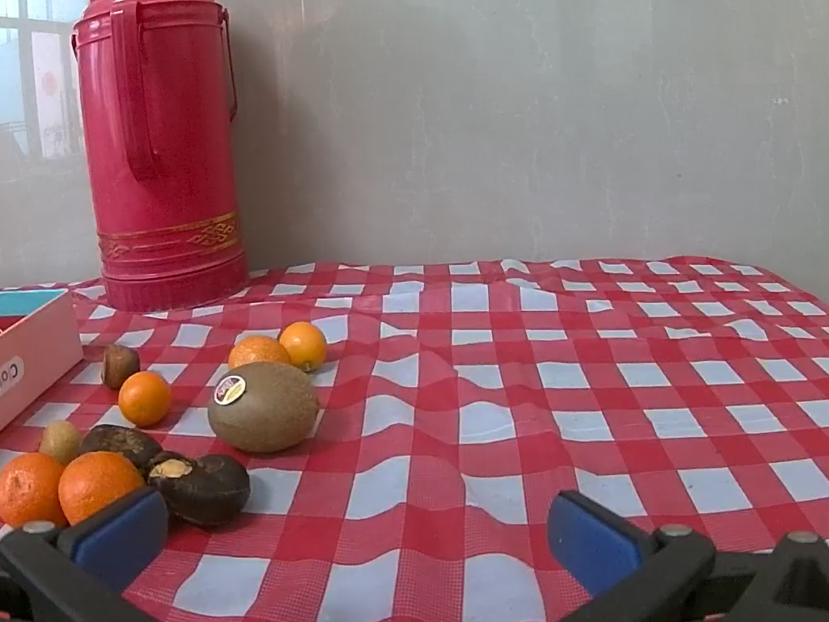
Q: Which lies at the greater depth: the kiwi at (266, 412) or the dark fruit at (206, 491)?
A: The kiwi.
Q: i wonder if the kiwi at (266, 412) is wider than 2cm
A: Yes.
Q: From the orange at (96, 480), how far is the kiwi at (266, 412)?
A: About 9.0cm.
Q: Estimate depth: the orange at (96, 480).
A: About 21.9cm.
